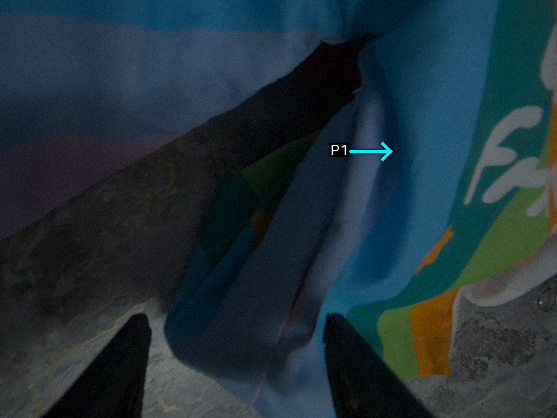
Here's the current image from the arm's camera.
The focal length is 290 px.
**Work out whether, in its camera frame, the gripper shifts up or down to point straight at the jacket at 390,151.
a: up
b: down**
a: up

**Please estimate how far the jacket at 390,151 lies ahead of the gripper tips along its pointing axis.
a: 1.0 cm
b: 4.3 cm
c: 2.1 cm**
c: 2.1 cm

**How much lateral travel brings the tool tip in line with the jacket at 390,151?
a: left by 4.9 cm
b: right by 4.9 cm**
b: right by 4.9 cm

